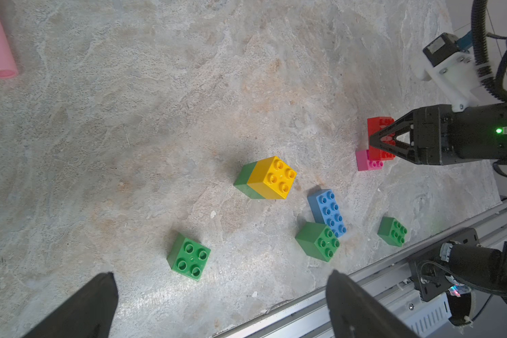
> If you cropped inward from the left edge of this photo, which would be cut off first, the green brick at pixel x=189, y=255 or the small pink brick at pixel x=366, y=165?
The green brick.
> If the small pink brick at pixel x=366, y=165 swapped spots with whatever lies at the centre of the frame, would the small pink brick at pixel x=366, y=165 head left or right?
Left.
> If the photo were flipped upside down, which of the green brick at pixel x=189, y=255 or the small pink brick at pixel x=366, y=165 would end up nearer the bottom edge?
The small pink brick.
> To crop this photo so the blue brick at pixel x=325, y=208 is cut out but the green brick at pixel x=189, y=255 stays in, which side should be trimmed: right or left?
Right.
